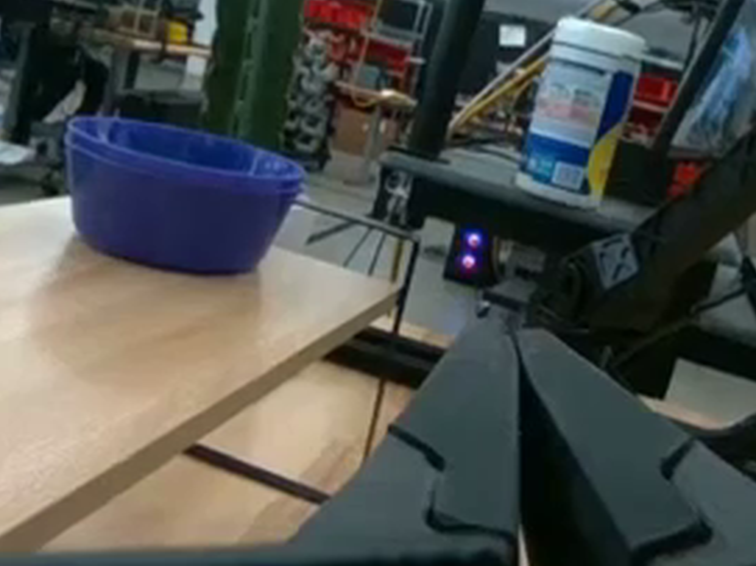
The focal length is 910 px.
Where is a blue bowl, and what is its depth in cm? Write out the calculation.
Position in the image: (168, 213)
Opposite edges: (71, 182), (283, 217)
Apparent span = √((283 - 71)² + (217 - 182)²) = 215 px
Actual span ≈ 10.3 cm
Depth = focal length × actual span / apparent span = 910 × 10.3 / 215 = 43.6 cm
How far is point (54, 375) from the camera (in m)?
0.30
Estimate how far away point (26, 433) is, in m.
0.26
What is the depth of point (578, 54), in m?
1.00
